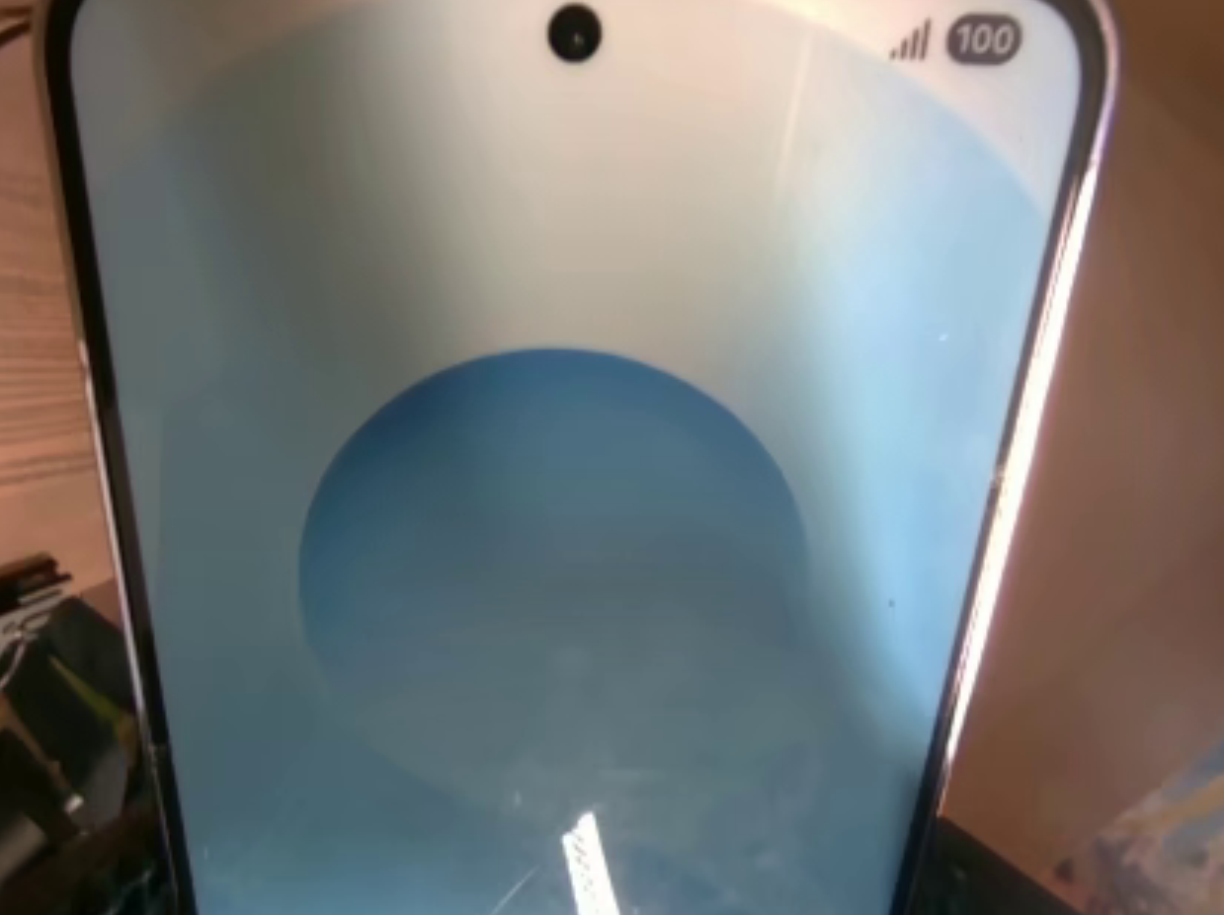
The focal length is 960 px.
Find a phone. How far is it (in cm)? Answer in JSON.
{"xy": [576, 265], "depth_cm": 7.0}
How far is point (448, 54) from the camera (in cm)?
6.4
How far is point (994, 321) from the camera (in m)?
0.070
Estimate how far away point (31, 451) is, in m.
0.502
